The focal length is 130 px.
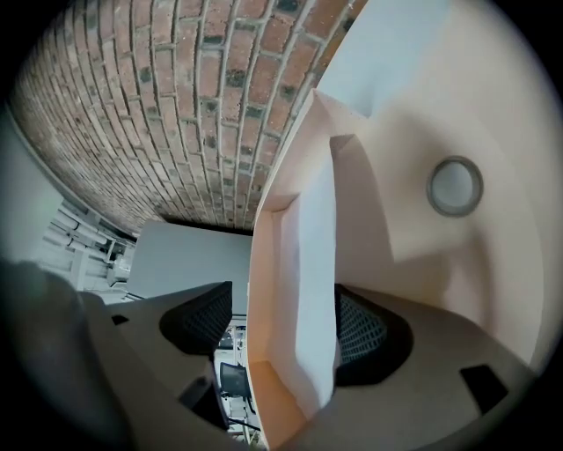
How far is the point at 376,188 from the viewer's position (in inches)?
3.15

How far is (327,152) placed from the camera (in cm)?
12.0

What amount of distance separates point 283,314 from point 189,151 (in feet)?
1.67

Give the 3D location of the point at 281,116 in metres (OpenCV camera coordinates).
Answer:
(-0.003, -0.259, 0.277)

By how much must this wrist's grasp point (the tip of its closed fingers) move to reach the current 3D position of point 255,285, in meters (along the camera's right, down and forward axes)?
(-0.033, 0.042, 0.077)

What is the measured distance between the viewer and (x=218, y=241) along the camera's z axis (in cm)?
79.5

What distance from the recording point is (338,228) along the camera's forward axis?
122 millimetres

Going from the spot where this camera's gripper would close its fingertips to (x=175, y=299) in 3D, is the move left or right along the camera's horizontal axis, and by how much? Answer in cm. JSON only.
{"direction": "left", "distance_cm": 4.2}

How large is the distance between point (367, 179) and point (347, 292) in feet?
0.27

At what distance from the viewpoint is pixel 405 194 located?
0.06 metres

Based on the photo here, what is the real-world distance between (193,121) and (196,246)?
691 millimetres

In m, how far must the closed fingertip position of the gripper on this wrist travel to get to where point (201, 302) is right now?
0.06

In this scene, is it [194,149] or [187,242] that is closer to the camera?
[194,149]

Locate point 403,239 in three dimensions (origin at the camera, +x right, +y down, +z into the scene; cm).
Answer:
(6.8, 1.0, 5.9)

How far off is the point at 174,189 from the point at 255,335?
2.229 feet

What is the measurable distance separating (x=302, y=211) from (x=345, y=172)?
0.09 m

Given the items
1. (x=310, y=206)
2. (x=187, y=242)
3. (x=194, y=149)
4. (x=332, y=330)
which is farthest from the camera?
(x=187, y=242)

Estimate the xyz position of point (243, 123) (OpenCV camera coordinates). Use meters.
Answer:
(-0.101, -0.254, 0.292)

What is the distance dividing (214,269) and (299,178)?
776 mm

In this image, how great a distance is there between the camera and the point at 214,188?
532 millimetres

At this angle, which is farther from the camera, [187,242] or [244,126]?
[187,242]

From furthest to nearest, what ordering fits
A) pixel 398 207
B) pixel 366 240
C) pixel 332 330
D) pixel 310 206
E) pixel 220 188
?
pixel 220 188 > pixel 310 206 > pixel 332 330 > pixel 366 240 > pixel 398 207

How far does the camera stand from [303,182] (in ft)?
0.55

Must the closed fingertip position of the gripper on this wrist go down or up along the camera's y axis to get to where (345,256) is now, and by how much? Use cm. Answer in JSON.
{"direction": "up", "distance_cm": 2.5}

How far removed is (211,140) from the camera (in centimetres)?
32.7

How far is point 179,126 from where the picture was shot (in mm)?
267
